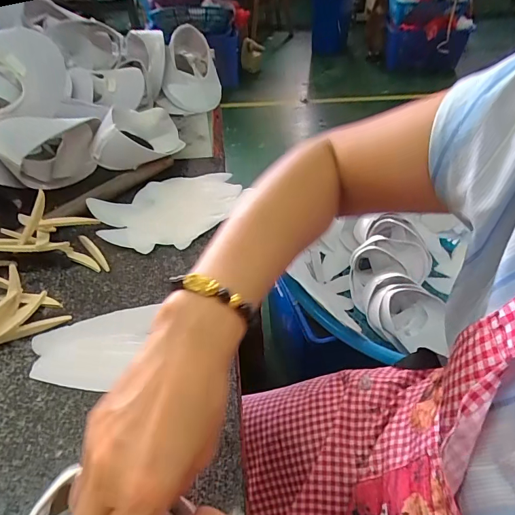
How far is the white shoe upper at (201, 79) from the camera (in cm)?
69.7
